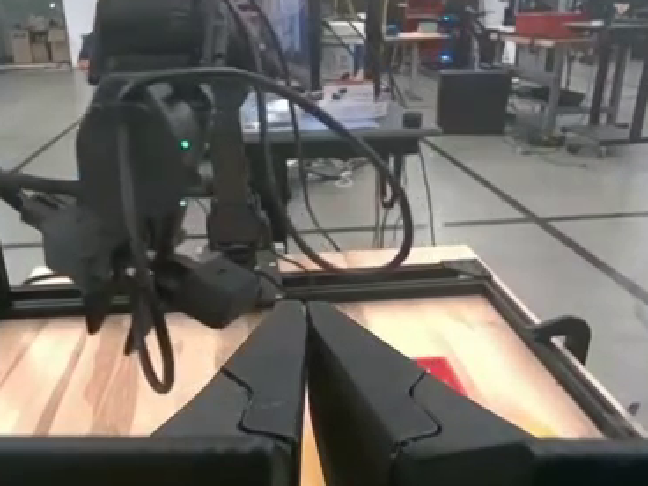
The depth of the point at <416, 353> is 2.5 ft.
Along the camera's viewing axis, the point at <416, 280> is 2.9 ft out.
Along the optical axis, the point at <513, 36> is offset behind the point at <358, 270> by 10.8 ft.
